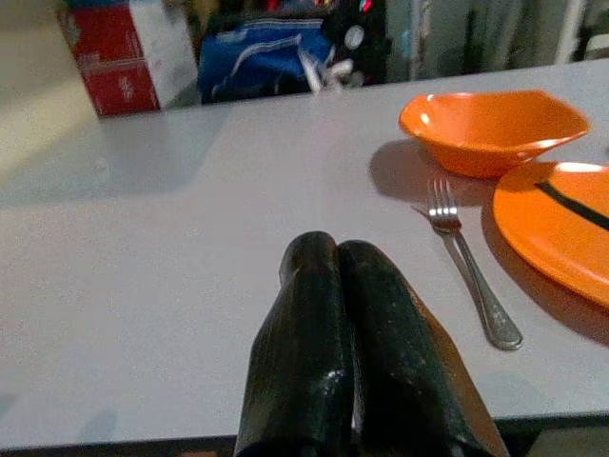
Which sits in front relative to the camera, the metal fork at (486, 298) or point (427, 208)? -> It's the metal fork at (486, 298).
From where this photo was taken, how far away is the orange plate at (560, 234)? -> It's 29.4 cm away.
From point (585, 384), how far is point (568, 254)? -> Roughly 10.4 cm.
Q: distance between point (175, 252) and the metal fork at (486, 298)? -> ~25.2 cm
